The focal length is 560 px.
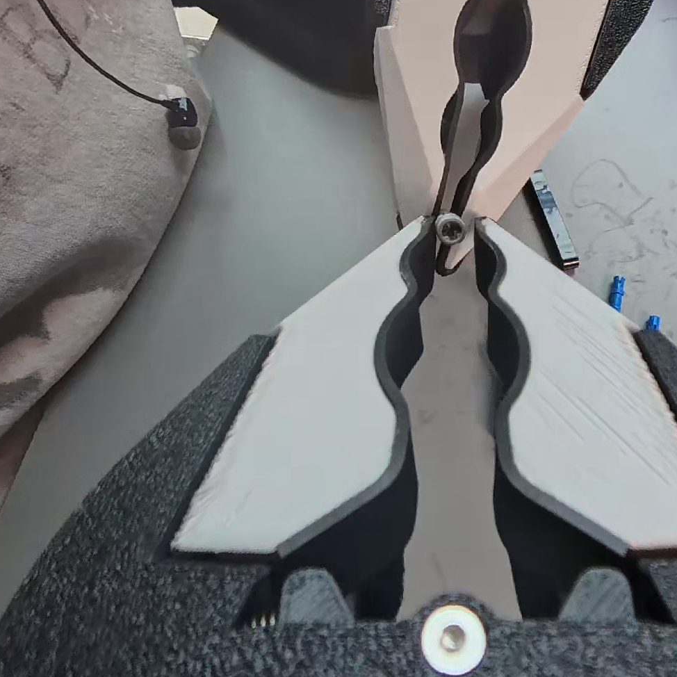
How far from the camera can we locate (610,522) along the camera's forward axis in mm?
63

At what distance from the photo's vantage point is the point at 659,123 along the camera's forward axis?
0.855 feet

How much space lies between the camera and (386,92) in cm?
15.0

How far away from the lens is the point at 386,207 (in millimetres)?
264

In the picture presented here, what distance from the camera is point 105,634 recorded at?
0.066 meters

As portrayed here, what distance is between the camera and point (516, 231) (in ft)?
0.824

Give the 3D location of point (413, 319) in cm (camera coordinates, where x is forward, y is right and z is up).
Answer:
(10.3, 1.5, 0.4)

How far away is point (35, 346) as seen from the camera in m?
0.240

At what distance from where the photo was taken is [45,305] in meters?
0.241

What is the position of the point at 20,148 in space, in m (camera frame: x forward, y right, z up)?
(0.227, -0.109, 0.072)

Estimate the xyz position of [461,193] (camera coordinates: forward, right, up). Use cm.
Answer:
(14.9, 3.6, 4.1)

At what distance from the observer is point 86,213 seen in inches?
9.45
